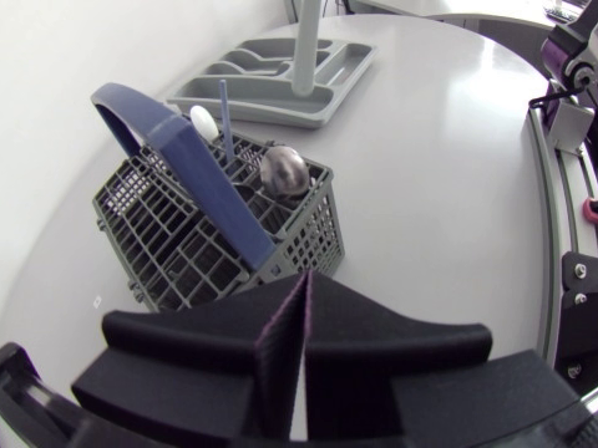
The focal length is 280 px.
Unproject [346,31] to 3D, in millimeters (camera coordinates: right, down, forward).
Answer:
(124, -529, 640)

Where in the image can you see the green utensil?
(305, 50)

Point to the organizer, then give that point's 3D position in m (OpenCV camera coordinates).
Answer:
(345, 86), at (0.071, -0.215, 0.400)

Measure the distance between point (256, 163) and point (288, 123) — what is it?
0.224 m

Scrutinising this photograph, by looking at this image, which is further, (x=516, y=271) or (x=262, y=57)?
(x=262, y=57)

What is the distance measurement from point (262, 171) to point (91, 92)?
676 mm

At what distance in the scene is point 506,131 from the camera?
31.7cm

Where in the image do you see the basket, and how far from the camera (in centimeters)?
(183,237), 18.8 centimeters

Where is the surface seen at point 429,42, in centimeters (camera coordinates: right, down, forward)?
(30.6, -43.1, 51.9)

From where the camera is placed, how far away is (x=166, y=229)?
0.190 meters

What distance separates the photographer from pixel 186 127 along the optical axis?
0.097 m

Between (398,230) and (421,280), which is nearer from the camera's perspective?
(421,280)

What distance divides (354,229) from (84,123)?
69.3 cm

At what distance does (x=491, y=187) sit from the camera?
10.90 inches

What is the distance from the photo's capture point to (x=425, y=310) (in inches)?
8.99

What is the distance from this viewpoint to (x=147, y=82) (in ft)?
2.147

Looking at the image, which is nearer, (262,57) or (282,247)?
(282,247)

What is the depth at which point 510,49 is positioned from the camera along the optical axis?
130.4cm

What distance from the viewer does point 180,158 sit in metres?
0.102

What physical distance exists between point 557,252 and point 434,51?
51.7 centimetres
